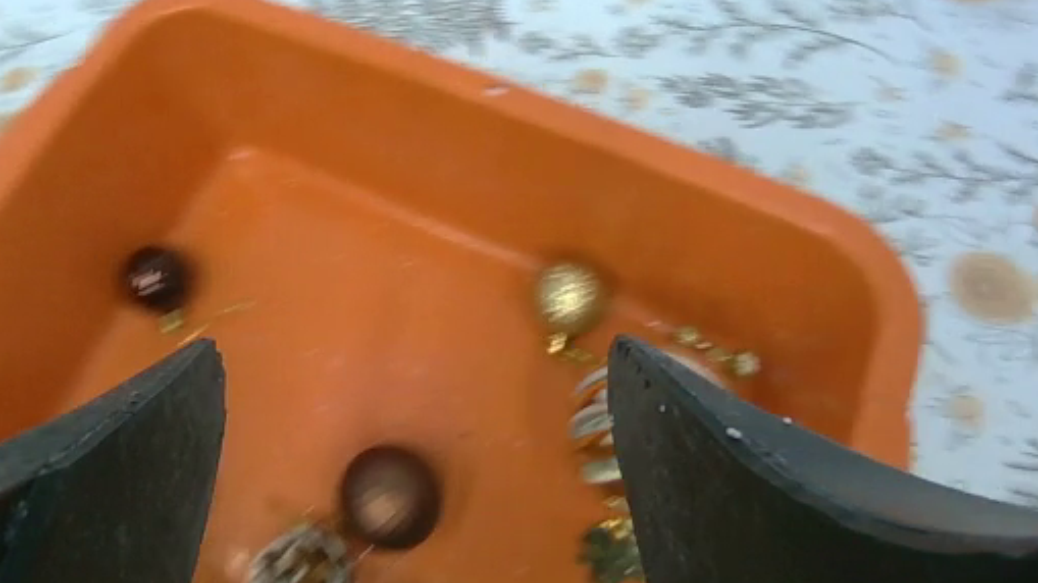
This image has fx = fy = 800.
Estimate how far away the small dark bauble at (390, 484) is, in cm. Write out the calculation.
True span ≈ 4.3 cm
Endpoints: (390, 445), (390, 547)
Span in pixels = 547 - 445 = 102 px
Depth = focal length · true span / span in pixels = 800 · 4.3 / 102 = 33.7 cm
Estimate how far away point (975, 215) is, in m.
0.417
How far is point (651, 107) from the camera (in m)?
0.462
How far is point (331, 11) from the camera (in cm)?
51.3
